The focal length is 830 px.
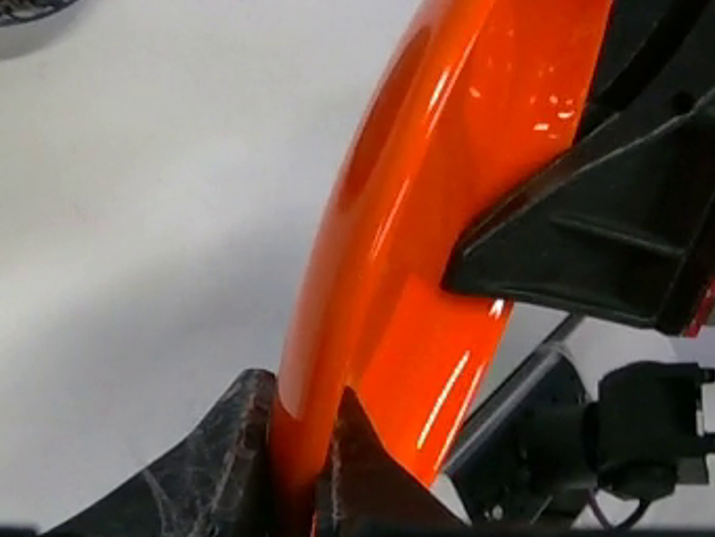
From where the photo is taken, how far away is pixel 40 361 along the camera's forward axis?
0.40m

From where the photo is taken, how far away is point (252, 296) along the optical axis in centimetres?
50.0

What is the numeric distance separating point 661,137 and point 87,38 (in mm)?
348

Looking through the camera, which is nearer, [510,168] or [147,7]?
[510,168]

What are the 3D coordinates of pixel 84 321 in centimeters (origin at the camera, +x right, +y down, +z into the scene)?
(-14.0, 2.8, 41.8)

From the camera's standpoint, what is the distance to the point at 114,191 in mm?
452

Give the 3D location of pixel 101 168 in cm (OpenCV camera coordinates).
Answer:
(-14.1, -5.4, 45.0)

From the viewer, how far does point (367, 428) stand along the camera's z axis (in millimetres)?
115

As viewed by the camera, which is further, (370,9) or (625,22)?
(370,9)

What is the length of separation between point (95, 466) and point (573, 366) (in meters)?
0.44

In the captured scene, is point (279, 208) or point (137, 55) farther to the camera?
point (279, 208)

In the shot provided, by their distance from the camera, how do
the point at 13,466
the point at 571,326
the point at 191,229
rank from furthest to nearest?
1. the point at 571,326
2. the point at 191,229
3. the point at 13,466

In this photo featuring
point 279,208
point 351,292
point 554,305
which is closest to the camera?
point 351,292

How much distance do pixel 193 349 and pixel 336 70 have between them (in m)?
0.26

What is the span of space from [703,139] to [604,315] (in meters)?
0.06

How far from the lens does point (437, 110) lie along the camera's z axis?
0.11 meters

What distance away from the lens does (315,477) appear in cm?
11.1

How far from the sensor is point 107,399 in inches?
16.30

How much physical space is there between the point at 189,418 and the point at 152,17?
24.5 centimetres

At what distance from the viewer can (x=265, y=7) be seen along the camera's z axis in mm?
581

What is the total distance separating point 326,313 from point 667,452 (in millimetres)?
480

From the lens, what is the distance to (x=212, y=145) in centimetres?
51.1

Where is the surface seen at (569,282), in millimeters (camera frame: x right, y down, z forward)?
(60, 4, 238)
